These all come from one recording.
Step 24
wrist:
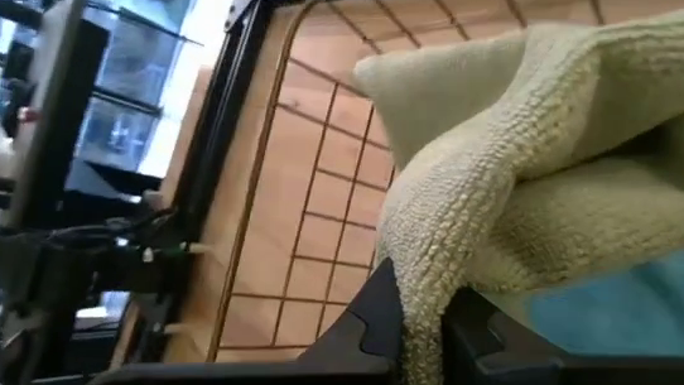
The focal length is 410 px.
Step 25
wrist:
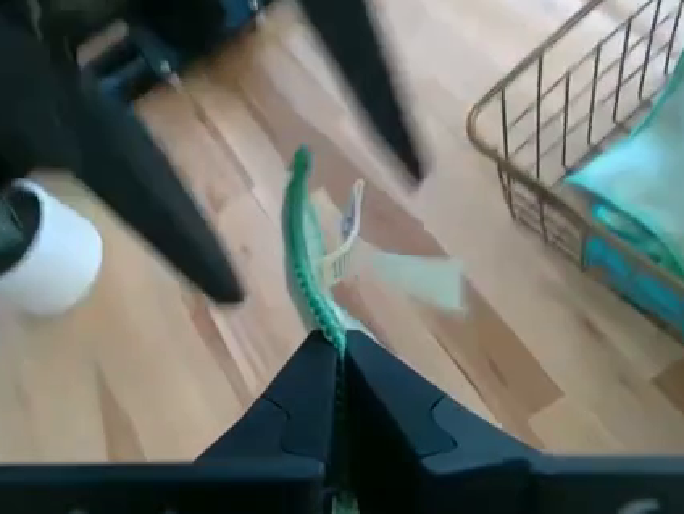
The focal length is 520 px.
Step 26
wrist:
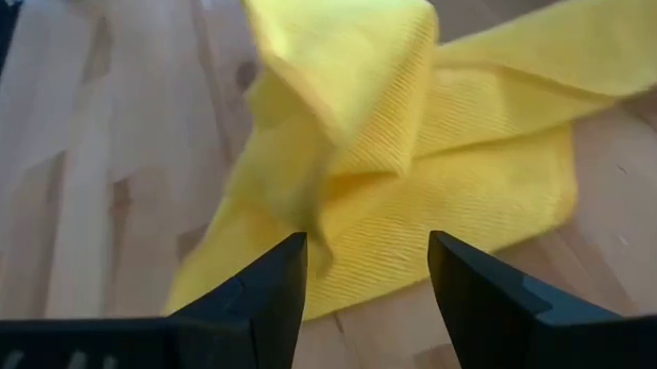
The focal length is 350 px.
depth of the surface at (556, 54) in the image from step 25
That's 0.438 meters.
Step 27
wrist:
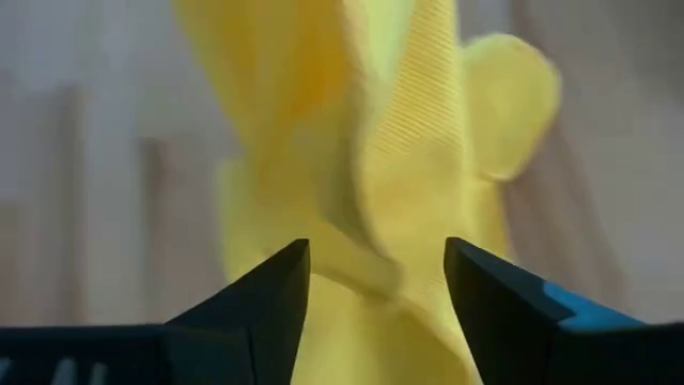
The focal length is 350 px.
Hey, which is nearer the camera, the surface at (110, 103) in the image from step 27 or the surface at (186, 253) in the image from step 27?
The surface at (186, 253) in the image from step 27 is nearer.
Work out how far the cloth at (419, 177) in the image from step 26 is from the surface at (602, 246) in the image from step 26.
It's about 0.078 meters.
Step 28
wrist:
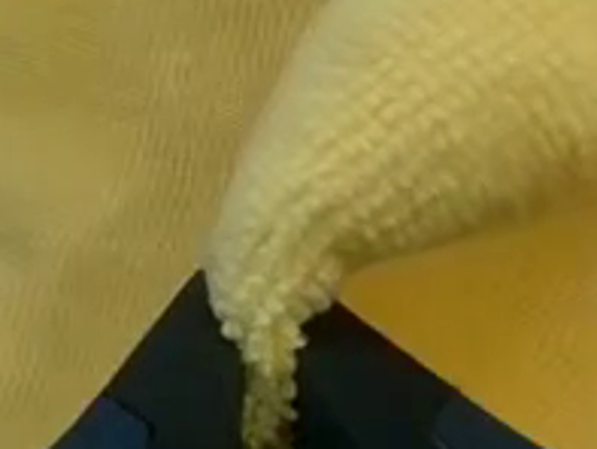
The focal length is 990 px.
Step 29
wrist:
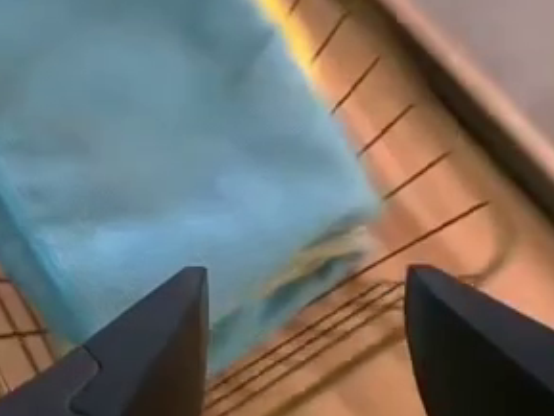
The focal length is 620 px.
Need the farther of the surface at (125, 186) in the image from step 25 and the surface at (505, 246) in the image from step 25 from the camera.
The surface at (505, 246) in the image from step 25 is more distant.
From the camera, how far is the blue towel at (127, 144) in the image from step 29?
Around 0.265 meters.
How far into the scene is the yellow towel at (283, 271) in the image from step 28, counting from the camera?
Close to 0.095 meters.
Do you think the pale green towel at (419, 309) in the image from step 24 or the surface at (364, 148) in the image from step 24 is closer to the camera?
The pale green towel at (419, 309) in the image from step 24, I think.
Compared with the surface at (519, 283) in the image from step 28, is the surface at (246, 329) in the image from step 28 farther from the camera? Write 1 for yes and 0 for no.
0
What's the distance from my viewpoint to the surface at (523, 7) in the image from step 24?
I'd say 0.260 meters.
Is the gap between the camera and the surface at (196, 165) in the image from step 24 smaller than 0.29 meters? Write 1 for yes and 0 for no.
0
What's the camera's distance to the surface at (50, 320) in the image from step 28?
About 0.181 meters.
